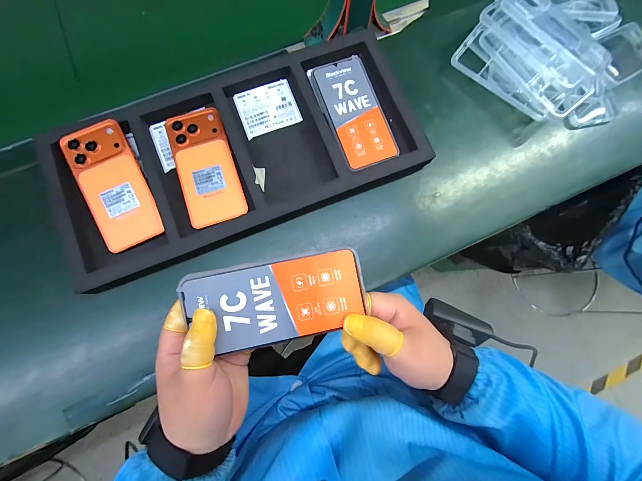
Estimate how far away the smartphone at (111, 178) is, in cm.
36.5
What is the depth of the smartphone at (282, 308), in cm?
26.5
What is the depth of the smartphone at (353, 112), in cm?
40.3
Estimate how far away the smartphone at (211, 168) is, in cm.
38.6
